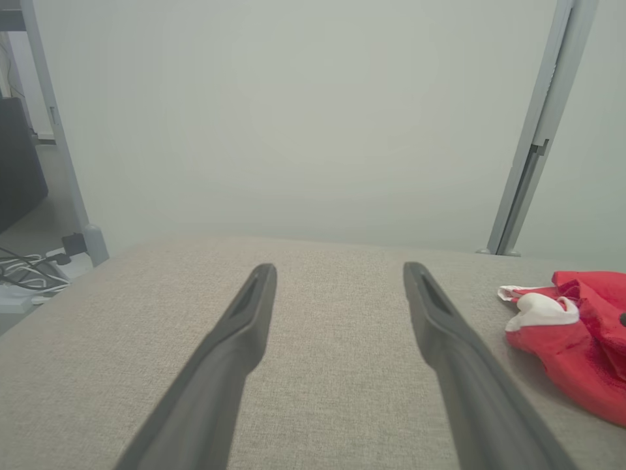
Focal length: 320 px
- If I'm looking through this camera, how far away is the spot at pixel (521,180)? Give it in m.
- 0.682 metres
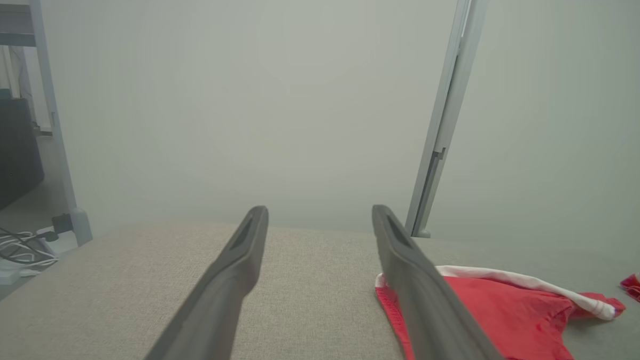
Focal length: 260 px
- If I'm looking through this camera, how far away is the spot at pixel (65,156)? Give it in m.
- 0.678 metres
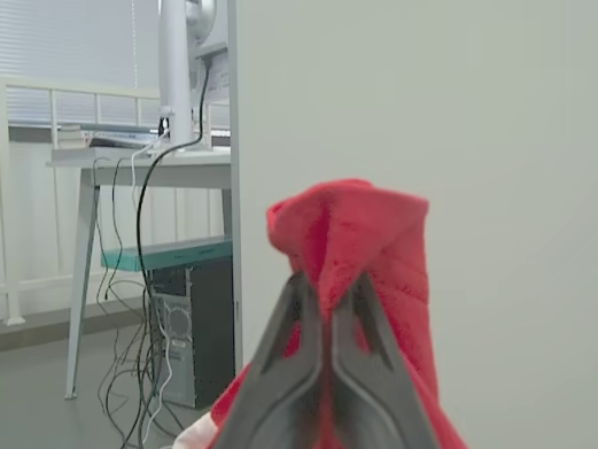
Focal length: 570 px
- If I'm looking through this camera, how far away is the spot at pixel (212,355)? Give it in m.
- 1.794 metres
